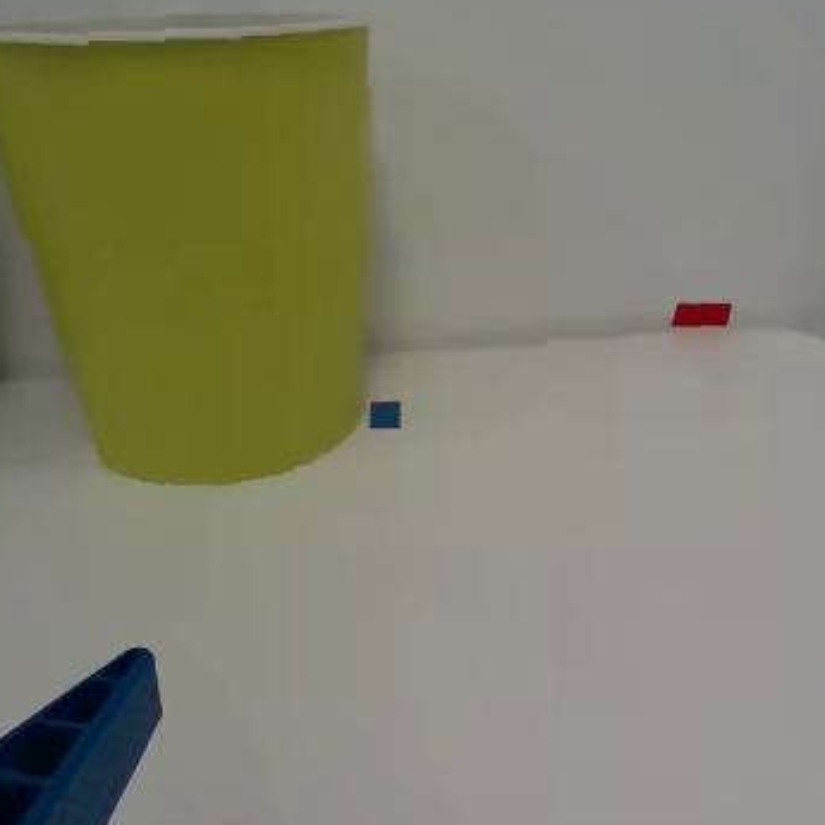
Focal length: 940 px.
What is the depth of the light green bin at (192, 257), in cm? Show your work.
Physical size: about 17.3 cm
Edge pixels: (34, 259), (371, 248)
Size in pixels = sqrt((371 - 34)^2 + (259 - 248)^2) = 337 px
Depth = focal length * physical size / size in pixels = 940 * 17.3 / 337 = 48.3 cm
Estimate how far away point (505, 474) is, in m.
0.52
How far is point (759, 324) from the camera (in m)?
0.72
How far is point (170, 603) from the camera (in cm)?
41.1
